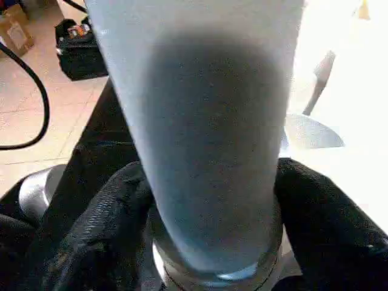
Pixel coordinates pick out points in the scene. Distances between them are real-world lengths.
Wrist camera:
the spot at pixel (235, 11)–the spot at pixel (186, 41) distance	0.4 inches.
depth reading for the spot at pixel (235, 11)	1.6 inches.
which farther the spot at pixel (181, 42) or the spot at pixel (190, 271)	The spot at pixel (190, 271).
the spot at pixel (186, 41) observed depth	1.7 inches.
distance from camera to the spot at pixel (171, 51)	1.8 inches.
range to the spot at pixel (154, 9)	1.6 inches.
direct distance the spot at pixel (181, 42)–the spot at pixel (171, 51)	0.1 inches.
